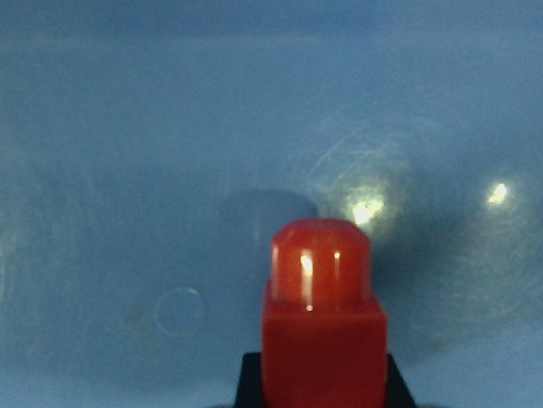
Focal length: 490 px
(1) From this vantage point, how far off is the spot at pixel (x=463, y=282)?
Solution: Roughly 177 mm.
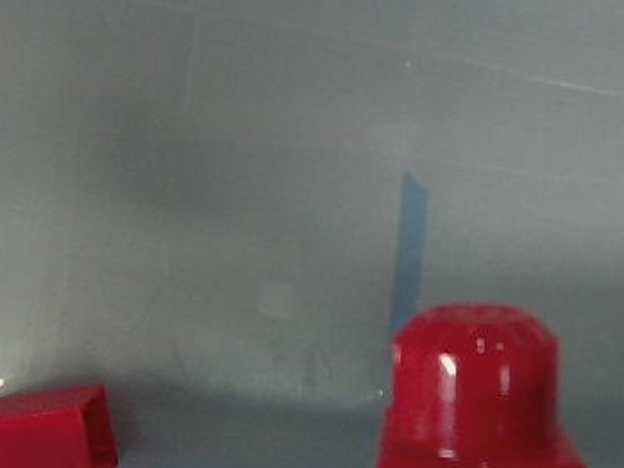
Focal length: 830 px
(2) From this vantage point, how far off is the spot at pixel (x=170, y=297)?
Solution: Roughly 313 mm.
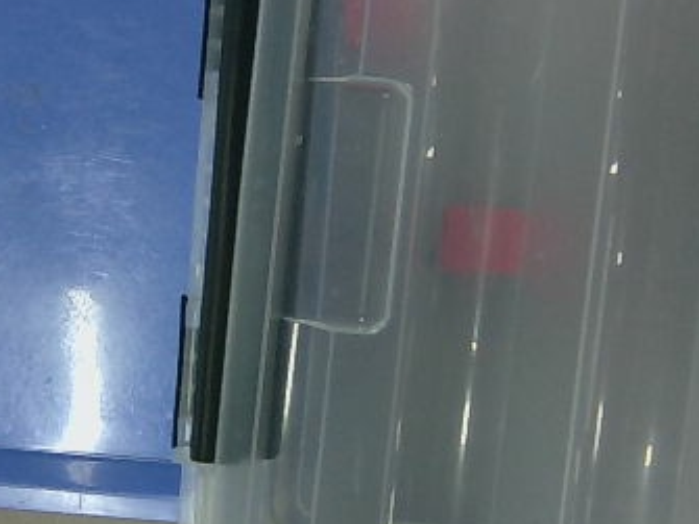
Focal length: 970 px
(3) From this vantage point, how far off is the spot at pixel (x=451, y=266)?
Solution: Roughly 353 mm.
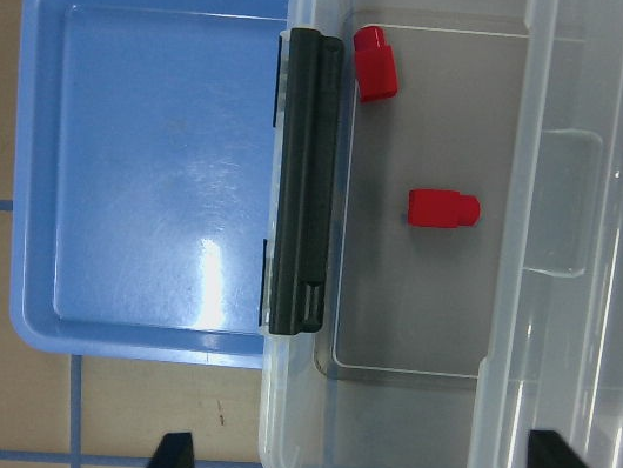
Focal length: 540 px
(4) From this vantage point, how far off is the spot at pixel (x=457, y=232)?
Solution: Roughly 487 mm.
